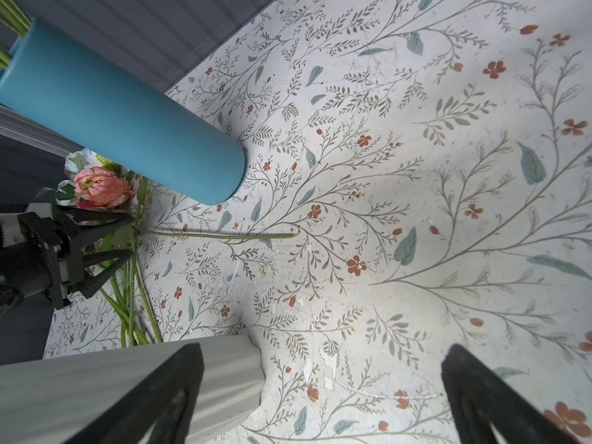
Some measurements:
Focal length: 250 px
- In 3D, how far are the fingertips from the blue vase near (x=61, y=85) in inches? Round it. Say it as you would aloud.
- Eleven inches.
